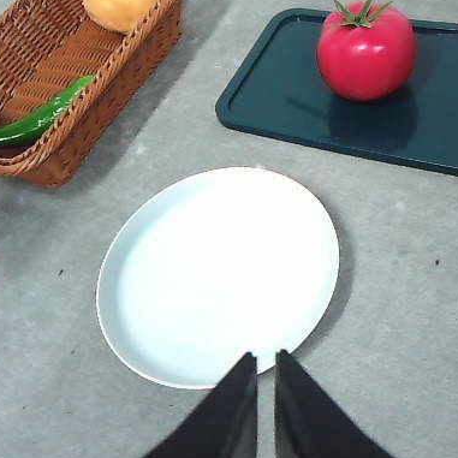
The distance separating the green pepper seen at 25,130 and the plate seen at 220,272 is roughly 243 millimeters.
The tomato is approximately 77 millimeters in width.
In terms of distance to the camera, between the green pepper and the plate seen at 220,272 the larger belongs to the green pepper.
